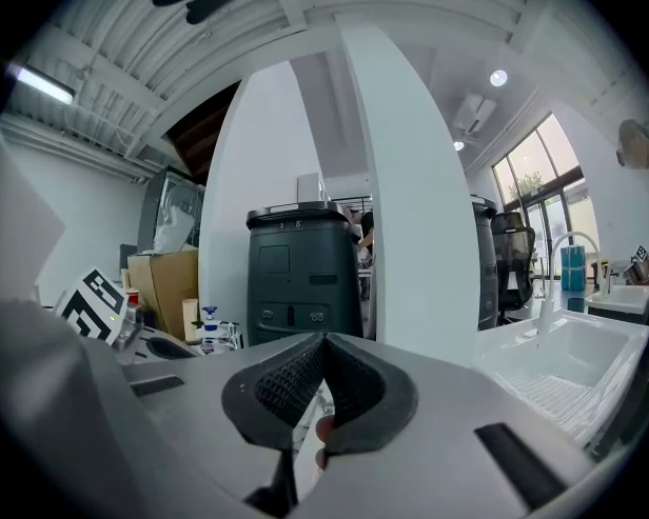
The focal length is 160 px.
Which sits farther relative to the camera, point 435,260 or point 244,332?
point 244,332

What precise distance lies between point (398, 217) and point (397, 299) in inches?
6.44

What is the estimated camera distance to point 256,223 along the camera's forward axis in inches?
28.91

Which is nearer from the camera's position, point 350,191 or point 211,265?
point 211,265

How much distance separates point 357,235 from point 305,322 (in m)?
0.475

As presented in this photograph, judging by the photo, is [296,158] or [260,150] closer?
[260,150]

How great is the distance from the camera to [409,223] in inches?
11.47

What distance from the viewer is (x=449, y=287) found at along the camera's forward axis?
0.268 m

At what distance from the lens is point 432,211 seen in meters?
0.281

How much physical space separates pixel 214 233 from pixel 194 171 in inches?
80.52

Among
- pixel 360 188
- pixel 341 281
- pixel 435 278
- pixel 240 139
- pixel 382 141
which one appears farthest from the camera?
pixel 360 188

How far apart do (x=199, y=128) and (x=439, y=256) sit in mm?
2544

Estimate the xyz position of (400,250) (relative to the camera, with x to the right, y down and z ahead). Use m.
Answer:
(0.150, -0.018, 0.294)

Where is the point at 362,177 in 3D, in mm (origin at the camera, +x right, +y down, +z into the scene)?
(1442, -3079, 5471)

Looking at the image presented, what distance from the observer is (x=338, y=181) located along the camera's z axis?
5.667 meters

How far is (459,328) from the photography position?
0.257 metres

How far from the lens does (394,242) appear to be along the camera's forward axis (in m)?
0.297

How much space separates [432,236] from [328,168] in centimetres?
600.2

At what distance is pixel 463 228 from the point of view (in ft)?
0.870

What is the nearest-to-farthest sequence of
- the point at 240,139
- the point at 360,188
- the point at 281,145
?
the point at 240,139 < the point at 281,145 < the point at 360,188

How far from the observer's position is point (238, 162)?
86.2 centimetres

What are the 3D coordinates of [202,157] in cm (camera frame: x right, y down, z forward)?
(-166.7, -139.5, 163.0)

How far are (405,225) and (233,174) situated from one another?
1010mm
